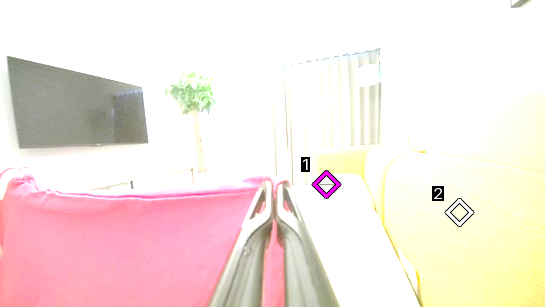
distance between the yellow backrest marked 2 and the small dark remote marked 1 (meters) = 1.41
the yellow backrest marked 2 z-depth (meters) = 0.45
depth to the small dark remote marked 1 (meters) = 1.86
